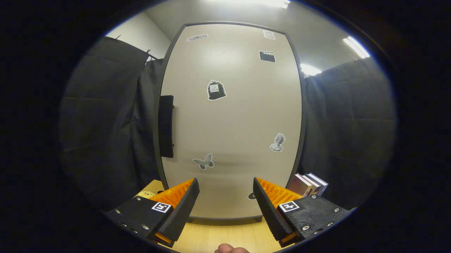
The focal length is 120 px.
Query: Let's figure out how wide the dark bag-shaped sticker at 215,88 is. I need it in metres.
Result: Approximately 0.04 m
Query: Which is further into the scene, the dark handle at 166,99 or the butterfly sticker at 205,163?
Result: The butterfly sticker
